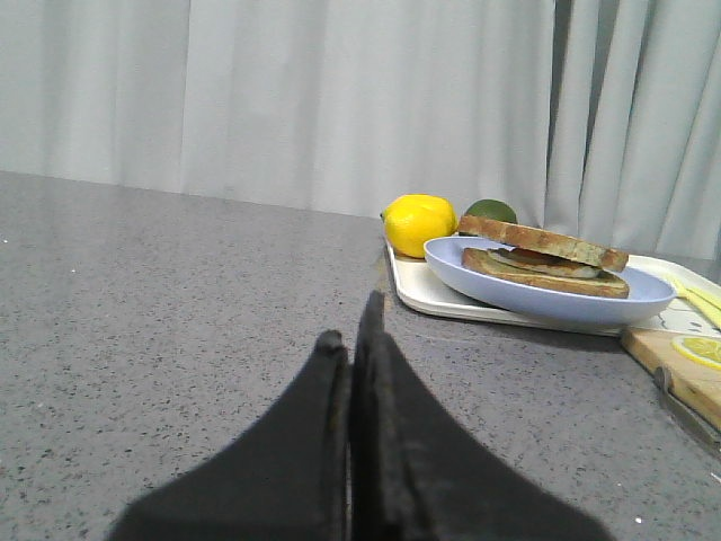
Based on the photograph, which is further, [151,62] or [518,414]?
[151,62]

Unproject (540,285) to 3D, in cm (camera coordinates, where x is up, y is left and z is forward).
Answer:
(-3.5, -15.7, 48.7)

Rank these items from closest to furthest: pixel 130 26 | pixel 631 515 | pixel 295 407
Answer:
pixel 295 407 < pixel 631 515 < pixel 130 26

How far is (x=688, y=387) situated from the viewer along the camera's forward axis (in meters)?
0.37

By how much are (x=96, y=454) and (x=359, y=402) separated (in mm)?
203

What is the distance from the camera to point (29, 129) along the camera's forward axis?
0.75 m

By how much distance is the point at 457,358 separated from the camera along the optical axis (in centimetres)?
39.4

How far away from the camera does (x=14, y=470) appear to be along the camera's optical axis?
23.5 centimetres

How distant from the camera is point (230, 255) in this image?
1.809 feet

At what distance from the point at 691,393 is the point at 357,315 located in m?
0.24

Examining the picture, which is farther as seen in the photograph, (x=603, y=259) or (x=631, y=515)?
(x=603, y=259)

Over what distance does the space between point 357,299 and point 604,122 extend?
1.666 ft

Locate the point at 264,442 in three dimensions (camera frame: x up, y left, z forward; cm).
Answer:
(-2.5, 1.2, 7.1)

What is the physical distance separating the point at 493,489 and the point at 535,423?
28.8 centimetres

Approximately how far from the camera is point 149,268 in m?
0.48

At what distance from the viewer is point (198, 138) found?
759 millimetres

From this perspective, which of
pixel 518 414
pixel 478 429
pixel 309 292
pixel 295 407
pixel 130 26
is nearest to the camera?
pixel 295 407

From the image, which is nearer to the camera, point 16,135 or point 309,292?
point 309,292

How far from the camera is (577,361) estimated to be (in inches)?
16.48

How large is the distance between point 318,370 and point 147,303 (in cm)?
35.4

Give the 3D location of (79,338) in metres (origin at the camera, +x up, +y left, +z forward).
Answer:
(-0.059, 0.178, 0.351)

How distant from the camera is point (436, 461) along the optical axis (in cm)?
6.7

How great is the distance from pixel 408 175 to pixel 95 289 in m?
0.47
